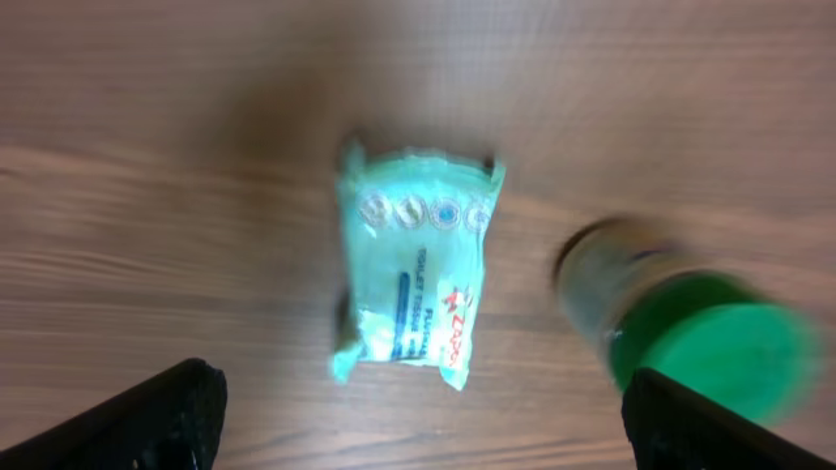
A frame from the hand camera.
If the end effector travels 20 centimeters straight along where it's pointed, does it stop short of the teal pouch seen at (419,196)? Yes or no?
no
